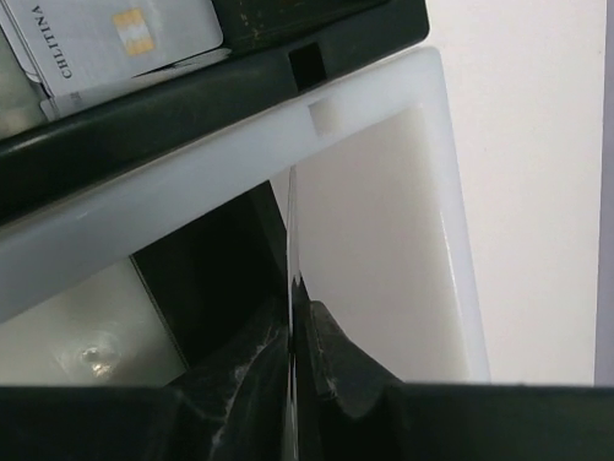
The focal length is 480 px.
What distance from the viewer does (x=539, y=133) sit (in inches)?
11.19

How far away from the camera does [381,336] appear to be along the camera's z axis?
6.30 inches

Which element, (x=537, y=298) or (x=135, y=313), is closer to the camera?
(x=135, y=313)

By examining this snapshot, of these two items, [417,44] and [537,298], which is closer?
[417,44]

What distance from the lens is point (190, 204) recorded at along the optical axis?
7.9cm

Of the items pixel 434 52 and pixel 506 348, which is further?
pixel 506 348

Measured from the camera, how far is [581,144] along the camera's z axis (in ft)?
1.04

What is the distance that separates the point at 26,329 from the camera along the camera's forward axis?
0.14 meters

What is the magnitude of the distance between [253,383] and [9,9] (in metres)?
0.11

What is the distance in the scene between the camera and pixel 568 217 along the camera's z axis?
323 millimetres

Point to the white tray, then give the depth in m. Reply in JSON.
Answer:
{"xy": [425, 201], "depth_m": 0.115}

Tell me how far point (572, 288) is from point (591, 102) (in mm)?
130

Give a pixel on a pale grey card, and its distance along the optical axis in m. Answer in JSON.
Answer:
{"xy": [94, 19], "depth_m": 0.129}

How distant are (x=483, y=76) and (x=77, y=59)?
0.630ft

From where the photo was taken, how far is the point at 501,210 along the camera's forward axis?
0.903 feet

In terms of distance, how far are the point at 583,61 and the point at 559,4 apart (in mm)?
46

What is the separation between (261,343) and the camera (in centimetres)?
9.9

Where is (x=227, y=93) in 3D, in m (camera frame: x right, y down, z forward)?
(-0.013, -0.023, 0.081)

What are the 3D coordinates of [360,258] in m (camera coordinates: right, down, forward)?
(0.016, 0.008, 0.147)
